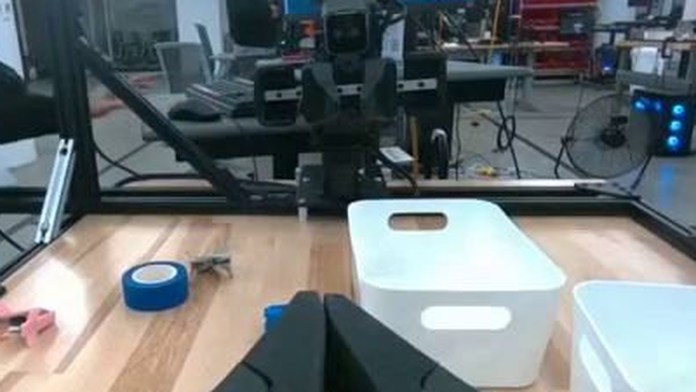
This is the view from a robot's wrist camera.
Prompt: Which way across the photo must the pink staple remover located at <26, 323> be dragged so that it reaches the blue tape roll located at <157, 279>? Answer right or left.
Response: right

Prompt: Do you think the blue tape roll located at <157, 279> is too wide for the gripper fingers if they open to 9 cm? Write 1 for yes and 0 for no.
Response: 0

